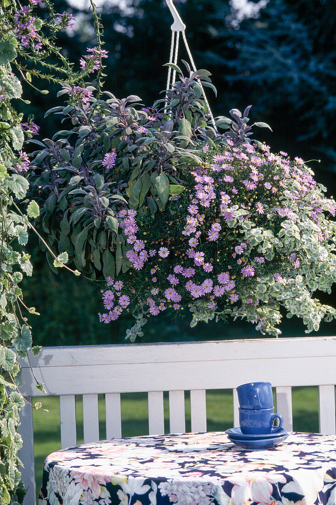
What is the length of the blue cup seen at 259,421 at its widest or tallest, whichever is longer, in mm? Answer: Maybe 104 millimeters.
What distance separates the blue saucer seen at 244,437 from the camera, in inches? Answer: It's 71.8 inches away.
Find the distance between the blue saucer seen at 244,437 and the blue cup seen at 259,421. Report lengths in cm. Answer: approx 5.1 centimeters
